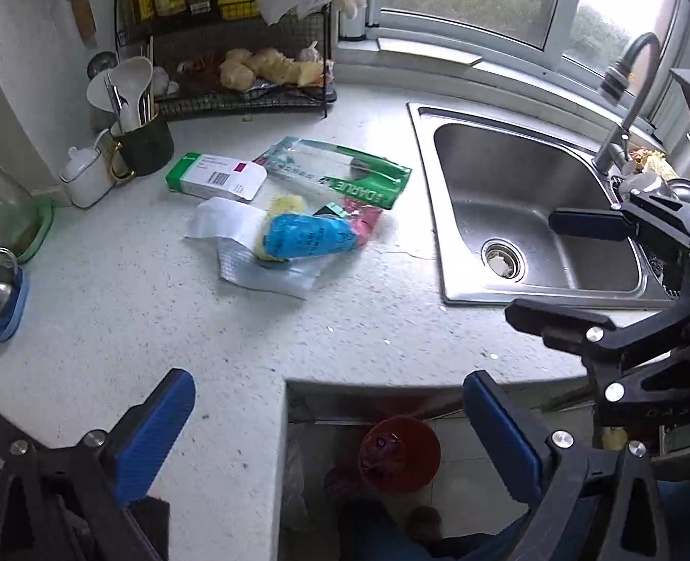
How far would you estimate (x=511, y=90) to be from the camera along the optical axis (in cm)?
52.8

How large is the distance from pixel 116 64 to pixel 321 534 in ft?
4.151

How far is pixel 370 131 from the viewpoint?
0.464 metres

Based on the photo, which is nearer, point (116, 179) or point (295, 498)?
point (116, 179)

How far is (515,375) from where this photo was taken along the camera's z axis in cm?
28.2

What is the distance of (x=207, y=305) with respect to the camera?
11.94 inches

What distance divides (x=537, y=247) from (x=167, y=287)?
2.362 ft

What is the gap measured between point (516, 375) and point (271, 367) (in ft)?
0.814

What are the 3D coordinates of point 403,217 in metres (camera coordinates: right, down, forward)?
(0.072, -0.077, 0.375)

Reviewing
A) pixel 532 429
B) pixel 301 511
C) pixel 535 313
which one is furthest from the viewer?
pixel 301 511

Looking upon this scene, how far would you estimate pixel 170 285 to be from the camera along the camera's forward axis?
12.28 inches

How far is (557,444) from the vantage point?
0.063 m

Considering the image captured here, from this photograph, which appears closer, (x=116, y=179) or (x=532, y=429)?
(x=532, y=429)

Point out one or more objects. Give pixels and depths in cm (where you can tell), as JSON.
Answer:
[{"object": "steel sink", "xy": [527, 205], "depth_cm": 66.0}, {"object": "blue plastic wrapper", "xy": [306, 237], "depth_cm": 26.7}, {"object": "speckled white countertop", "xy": [115, 314], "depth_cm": 28.8}, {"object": "wire rack", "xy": [244, 99]}, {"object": "green Darlie pouch", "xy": [342, 172], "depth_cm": 37.5}, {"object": "red bin", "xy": [398, 454], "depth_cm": 88.1}]

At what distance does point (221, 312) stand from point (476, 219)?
565mm

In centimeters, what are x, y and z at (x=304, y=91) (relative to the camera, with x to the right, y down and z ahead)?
(-6.2, -30.9, 44.5)

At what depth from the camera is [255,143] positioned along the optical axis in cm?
43.9

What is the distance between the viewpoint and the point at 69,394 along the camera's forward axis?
0.233 metres
